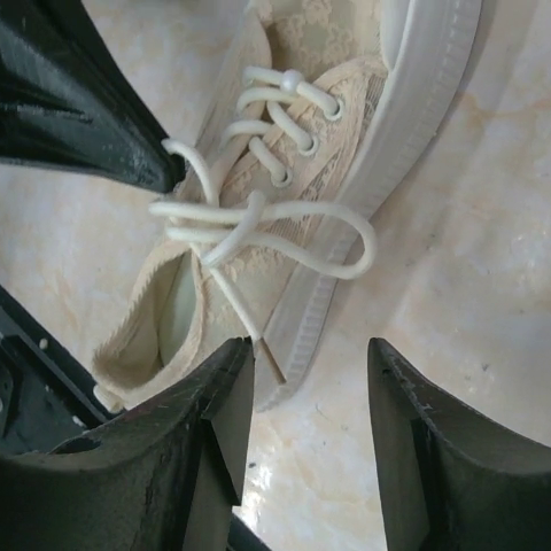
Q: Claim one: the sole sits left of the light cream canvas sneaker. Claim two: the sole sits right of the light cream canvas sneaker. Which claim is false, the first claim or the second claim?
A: The first claim.
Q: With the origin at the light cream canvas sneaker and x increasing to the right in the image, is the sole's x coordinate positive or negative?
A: Positive.
